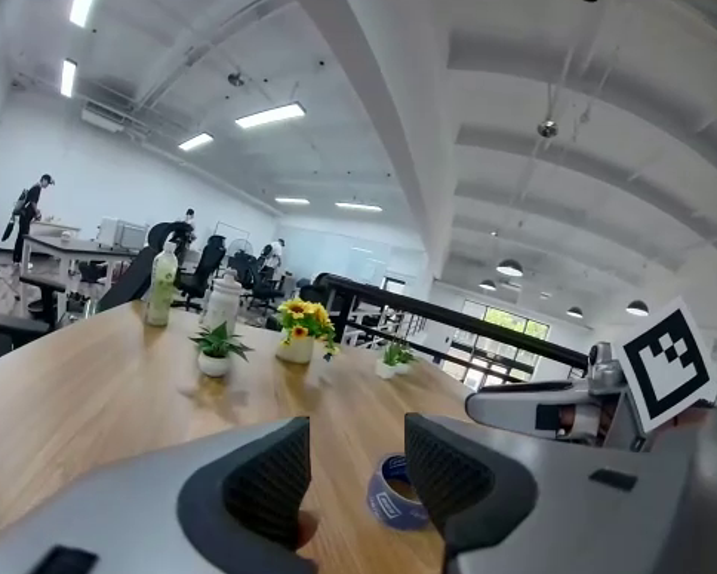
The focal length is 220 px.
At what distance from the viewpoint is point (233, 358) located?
0.461 metres

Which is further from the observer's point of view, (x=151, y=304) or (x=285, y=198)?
(x=285, y=198)

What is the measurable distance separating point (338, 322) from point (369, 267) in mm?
4304

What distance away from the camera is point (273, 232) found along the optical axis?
19.695ft

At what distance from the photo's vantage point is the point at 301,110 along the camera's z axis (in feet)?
7.429

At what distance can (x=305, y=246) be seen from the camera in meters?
5.836

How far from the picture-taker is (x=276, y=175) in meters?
5.381

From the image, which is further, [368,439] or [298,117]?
[298,117]

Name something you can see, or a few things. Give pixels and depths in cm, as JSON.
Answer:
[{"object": "tape", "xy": [393, 494], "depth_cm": 17.4}]

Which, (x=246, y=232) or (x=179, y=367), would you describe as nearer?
(x=179, y=367)

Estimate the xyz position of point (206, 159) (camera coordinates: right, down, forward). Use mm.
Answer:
(-3557, -3104, 4408)

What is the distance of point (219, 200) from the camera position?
494.2 centimetres

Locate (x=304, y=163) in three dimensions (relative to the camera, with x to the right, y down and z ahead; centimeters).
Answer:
(-119.4, -277.6, 468.7)

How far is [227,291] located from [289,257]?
18.362 ft

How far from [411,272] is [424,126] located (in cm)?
389.7

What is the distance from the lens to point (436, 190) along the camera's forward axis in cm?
283.6

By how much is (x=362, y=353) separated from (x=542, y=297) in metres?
6.645

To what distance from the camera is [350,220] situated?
19.408 feet
